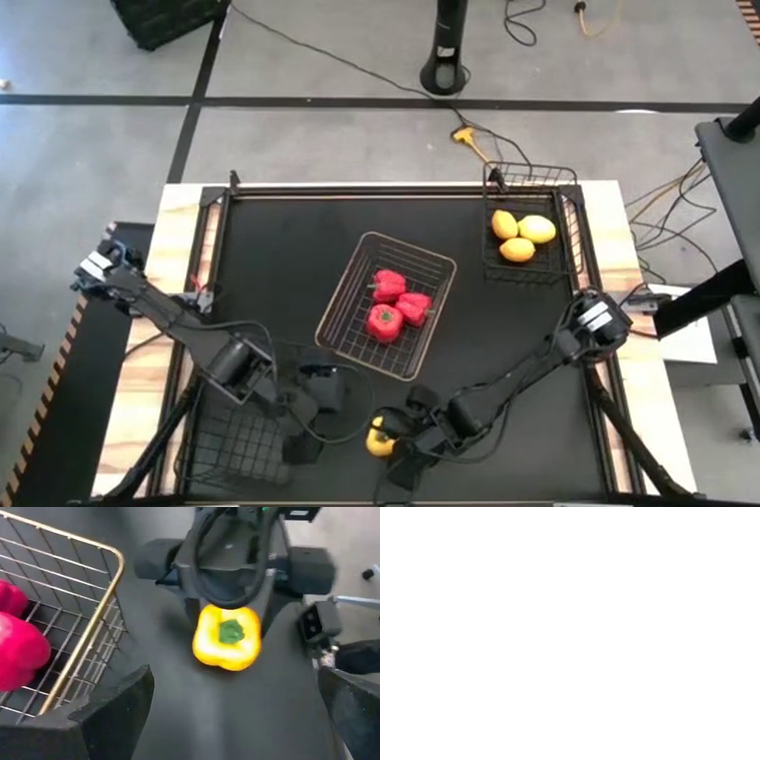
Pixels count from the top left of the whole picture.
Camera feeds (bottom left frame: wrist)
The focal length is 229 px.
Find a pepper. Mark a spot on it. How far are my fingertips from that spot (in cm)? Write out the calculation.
Where the fingertips would meet: pixel (238, 675), depth ≈ 11.0 cm
Pepper: pixel (227, 637), depth ≈ 24.1 cm
Ahead = object depth - fingertip depth = 24.1 - 11.0 = 13.1 cm
Right of the fingertips ≈ 0.1 cm
Down from the fingertips ≈ -1.7 cm
Total distance = √(ahead² + right² + down²) = √(13.1² + 0.1² + (-1.7)²) = 13.2 cm
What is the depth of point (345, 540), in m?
1.625
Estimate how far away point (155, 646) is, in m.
0.299
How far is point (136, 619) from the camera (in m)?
0.309
